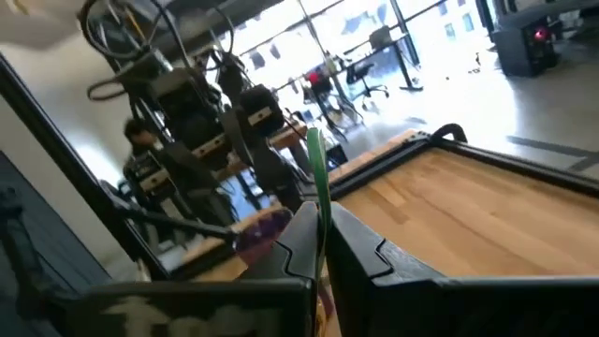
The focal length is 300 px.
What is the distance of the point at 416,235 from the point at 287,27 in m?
4.45

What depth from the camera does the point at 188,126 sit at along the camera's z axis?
34.4 cm

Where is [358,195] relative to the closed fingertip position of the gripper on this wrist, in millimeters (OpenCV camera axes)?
(129, 46, 588)

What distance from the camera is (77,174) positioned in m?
0.61

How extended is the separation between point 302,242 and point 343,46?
188.50 inches

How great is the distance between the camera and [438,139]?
27.75 inches

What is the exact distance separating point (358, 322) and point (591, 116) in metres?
2.62

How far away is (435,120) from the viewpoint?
304.3 centimetres

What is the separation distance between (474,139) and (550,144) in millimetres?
538

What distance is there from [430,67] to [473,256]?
4637 mm

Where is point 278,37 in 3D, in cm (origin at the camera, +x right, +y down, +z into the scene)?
(-28.2, -186.7, 439.9)

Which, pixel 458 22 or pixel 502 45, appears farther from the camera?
pixel 458 22

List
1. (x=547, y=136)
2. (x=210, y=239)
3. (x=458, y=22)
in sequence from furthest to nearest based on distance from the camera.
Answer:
(x=458, y=22)
(x=547, y=136)
(x=210, y=239)

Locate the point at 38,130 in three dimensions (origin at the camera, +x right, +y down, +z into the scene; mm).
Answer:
(-499, -70, 580)

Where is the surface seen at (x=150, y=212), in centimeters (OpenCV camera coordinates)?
(-33.0, 10.1, 67.8)

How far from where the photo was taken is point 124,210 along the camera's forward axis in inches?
25.72

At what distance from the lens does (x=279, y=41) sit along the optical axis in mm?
4419

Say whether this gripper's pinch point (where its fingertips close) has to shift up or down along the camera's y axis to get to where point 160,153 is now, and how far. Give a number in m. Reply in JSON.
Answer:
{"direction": "up", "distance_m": 0.032}

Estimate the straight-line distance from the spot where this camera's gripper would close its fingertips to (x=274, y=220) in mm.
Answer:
321

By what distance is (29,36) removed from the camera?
2.76m

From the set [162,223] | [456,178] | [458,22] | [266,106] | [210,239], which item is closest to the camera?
[266,106]

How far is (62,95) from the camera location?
10.867 feet

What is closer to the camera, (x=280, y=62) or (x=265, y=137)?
(x=265, y=137)

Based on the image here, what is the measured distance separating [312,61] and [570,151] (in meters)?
3.40

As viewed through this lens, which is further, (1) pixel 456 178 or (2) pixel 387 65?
(2) pixel 387 65

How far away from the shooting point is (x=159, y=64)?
0.37 m

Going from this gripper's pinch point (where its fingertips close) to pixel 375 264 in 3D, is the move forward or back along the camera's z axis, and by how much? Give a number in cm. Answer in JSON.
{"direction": "back", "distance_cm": 4.6}
